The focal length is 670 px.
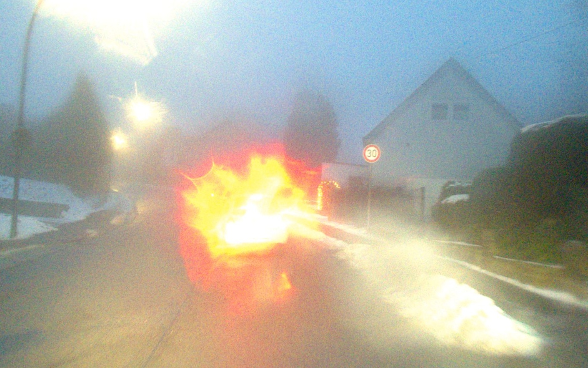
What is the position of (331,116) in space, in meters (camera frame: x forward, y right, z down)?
(22.86, 1.28, -2.19)

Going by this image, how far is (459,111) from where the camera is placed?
3901cm

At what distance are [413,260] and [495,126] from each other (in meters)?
26.8

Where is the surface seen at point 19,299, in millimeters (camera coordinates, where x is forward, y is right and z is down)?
(9463, -3854, 1543)

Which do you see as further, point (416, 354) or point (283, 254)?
point (283, 254)

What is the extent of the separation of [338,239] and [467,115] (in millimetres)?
22474

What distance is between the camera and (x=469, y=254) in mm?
13818

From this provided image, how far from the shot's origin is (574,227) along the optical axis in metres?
9.45

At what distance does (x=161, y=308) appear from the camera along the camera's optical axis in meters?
8.91

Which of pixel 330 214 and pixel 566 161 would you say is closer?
pixel 566 161

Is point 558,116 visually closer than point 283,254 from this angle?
Yes

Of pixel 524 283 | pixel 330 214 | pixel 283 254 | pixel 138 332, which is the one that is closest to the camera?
pixel 138 332

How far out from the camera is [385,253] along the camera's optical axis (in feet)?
45.4

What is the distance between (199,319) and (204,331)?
640 mm

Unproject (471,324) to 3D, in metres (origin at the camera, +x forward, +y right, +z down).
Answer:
(7.02, 1.86, 1.40)

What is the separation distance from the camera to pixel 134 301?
933cm

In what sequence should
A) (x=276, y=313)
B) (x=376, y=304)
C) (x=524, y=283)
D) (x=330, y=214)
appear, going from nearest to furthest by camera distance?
(x=276, y=313) → (x=376, y=304) → (x=524, y=283) → (x=330, y=214)

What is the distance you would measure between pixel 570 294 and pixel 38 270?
9500mm

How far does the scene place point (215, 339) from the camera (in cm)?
716

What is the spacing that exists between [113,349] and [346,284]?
5.35 metres

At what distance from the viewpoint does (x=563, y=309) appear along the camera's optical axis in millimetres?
8376

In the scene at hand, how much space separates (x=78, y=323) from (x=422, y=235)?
11456 mm

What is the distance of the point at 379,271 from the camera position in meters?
12.6
